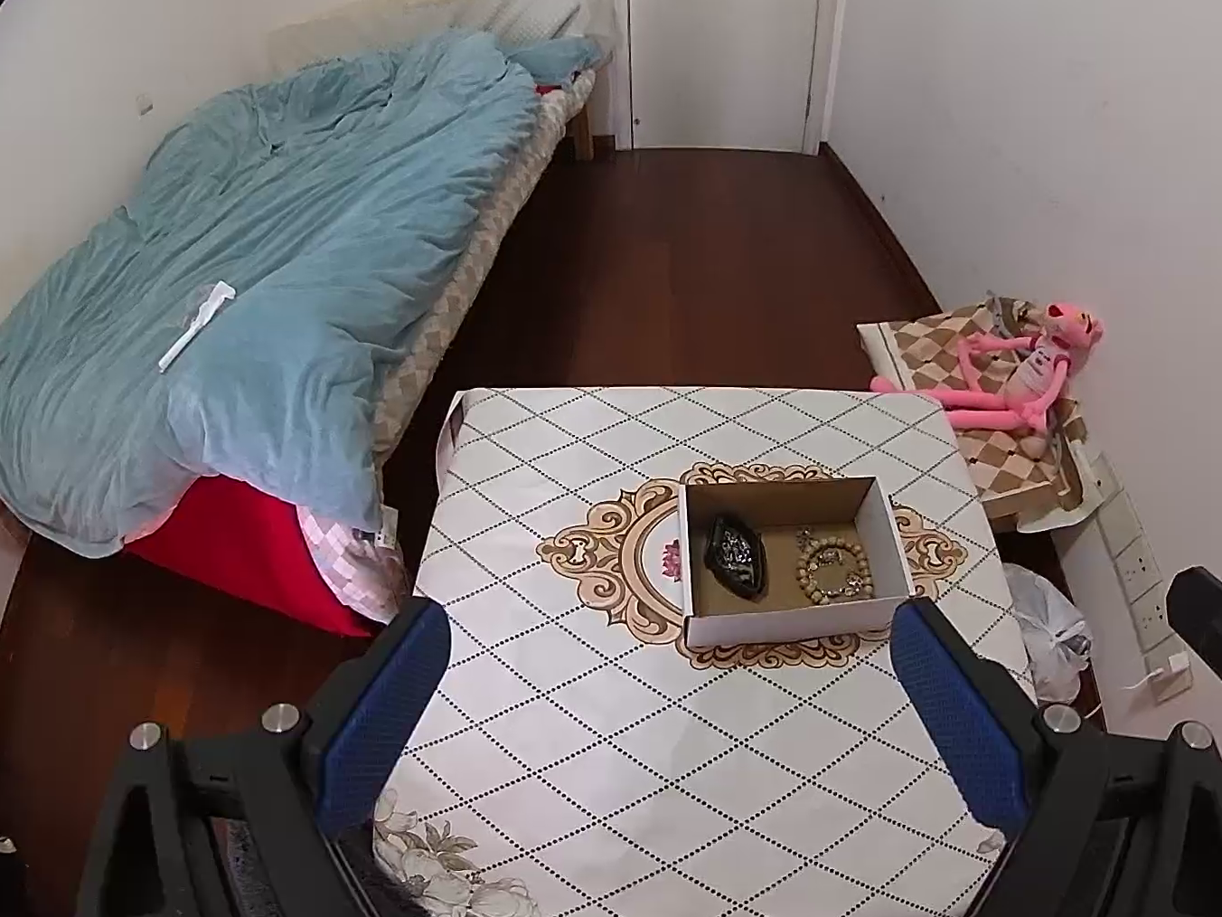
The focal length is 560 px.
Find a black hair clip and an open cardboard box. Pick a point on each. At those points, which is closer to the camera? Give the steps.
Black hair clip: pixel (735, 557), depth ≈ 48.3 cm
Open cardboard box: pixel (794, 628), depth ≈ 41.7 cm
Depths: 41.7 < 48.3
Closer: open cardboard box
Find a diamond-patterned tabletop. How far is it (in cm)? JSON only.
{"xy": [572, 732], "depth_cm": 39.2}
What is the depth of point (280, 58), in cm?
157.5
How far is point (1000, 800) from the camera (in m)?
0.061
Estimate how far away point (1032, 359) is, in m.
0.843
